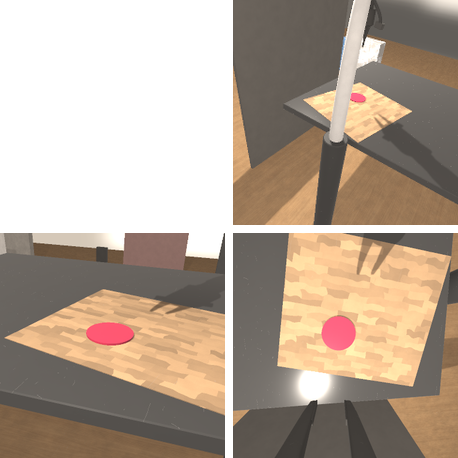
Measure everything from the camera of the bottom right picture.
how far away is the coaster located at (338,333) from the camera in this shot
Answer in cm. Use a full sentence. Answer: The camera's distance to the coaster located at (338,333) comes out to 33.3 cm.
how far away is point (239,416) from the camera in this shot
Answer in cm. Tell me briefly. Answer: The camera's distance to point (239,416) comes out to 105.0 cm.
how far away is point (439,381) from the camera in this shot
Answer in cm. Tell me briefly. Answer: The camera's distance to point (439,381) comes out to 38.6 cm.
how far away is point (326,261) from the camera in this shot
Answer in cm. Tell me briefly. Answer: The camera's distance to point (326,261) comes out to 30.4 cm.
